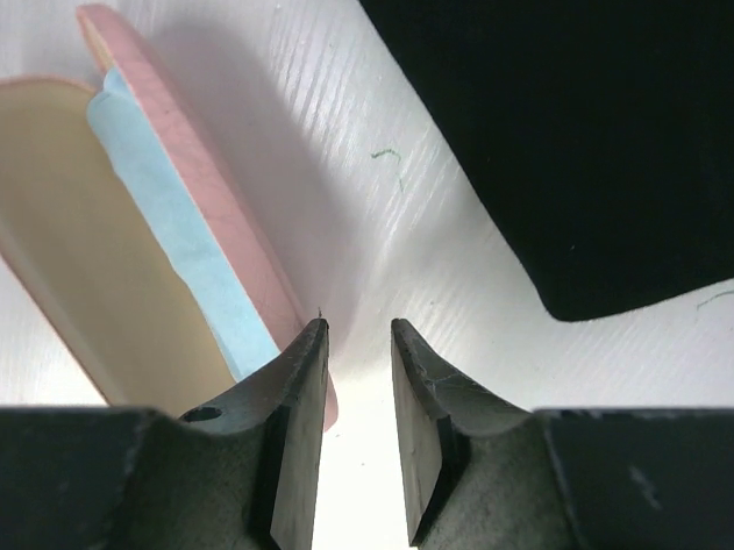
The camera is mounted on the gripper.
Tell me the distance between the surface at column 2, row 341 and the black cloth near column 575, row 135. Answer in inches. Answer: 11.2 in
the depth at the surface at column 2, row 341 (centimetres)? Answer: 23.7 cm
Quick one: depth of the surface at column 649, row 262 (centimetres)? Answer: 14.7 cm
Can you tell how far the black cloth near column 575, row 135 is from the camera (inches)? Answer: 5.5 in
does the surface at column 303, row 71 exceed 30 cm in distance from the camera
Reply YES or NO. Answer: NO
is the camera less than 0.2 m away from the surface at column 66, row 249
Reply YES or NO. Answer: YES
